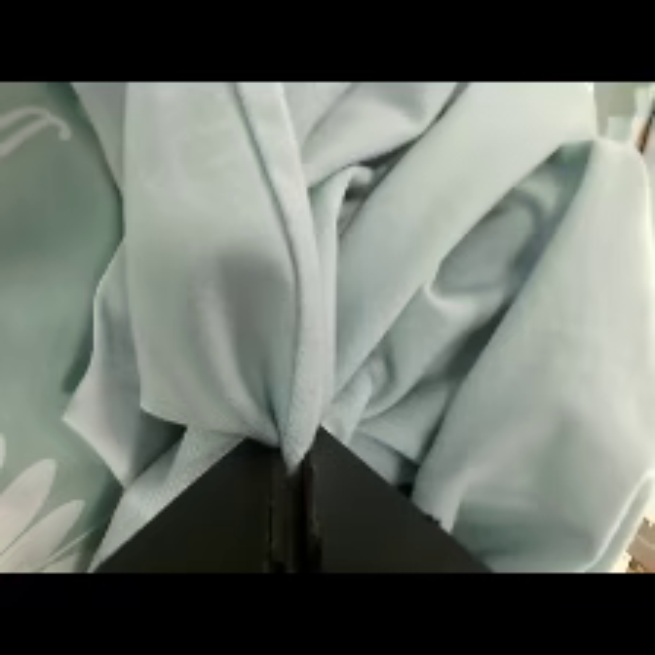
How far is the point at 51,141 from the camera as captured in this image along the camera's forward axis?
0.486 ft

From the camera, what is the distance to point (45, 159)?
149mm

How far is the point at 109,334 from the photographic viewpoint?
0.17 m

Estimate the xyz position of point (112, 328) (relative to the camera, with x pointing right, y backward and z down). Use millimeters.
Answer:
(-47, -172, -2)

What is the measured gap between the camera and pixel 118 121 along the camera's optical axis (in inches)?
5.94

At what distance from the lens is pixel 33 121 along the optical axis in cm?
14.4

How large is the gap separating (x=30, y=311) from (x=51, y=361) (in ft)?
0.05

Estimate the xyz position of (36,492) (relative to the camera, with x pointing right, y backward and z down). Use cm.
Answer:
(-7.0, -18.4, 4.0)

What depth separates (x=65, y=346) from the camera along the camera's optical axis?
17.1 cm

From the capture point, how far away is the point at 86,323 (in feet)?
0.57

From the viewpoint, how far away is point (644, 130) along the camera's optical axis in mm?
568

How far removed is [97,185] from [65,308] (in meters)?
0.03

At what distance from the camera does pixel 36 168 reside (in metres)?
0.15

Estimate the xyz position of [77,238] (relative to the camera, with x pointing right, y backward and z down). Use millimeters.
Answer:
(-52, -161, -23)

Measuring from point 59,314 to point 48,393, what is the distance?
0.069ft

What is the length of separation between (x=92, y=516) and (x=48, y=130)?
0.363 feet
